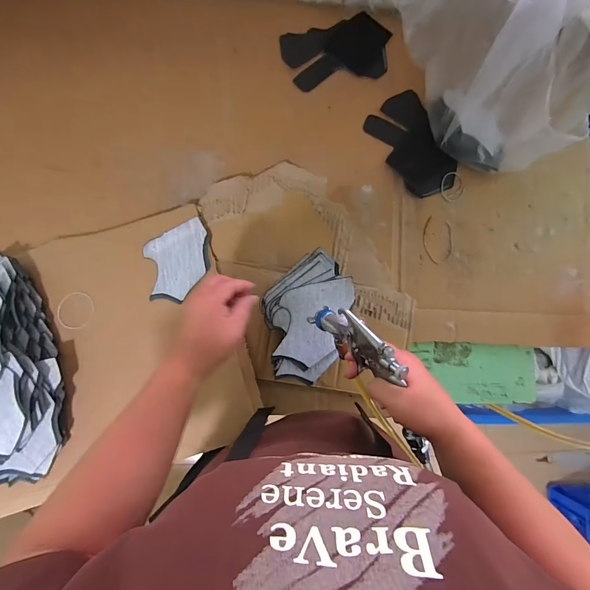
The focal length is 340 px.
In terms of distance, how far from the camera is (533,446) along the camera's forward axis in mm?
1376

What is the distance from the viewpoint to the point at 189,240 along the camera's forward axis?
0.552 m

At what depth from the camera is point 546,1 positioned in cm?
43.1

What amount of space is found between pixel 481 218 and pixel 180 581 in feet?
2.133

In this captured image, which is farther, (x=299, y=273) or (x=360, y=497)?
(x=299, y=273)

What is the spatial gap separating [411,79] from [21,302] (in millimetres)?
747

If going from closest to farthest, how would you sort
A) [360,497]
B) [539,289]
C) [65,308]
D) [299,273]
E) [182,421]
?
1. [360,497]
2. [182,421]
3. [299,273]
4. [65,308]
5. [539,289]

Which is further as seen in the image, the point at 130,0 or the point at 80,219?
the point at 130,0

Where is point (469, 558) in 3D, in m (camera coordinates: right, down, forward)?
(0.104, 0.158, 0.204)

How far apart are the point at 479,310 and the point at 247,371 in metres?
0.416

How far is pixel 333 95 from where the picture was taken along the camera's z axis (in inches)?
24.26

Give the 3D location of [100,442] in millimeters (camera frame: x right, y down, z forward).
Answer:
(-191, 145, 334)

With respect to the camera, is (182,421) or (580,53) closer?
(182,421)

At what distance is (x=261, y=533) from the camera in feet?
0.693

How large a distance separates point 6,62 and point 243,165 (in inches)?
17.09

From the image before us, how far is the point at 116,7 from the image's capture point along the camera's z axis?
0.647 meters

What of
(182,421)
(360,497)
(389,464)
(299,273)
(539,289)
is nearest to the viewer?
(360,497)

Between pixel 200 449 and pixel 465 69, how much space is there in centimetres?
73.2

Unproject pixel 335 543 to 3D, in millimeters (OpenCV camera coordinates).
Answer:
(25, 153, 210)

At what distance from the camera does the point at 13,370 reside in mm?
468

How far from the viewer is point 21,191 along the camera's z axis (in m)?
0.567

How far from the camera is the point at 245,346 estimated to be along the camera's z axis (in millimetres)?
548

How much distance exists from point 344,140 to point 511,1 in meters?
0.280
